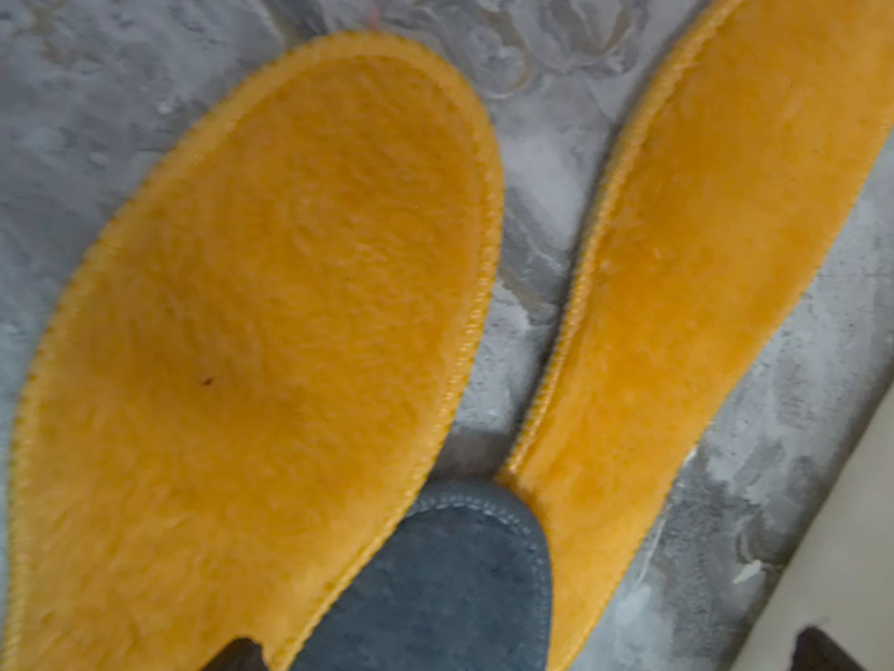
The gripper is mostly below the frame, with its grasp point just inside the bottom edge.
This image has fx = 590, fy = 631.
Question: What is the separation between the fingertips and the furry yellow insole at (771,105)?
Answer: I estimate 13.5 centimeters.

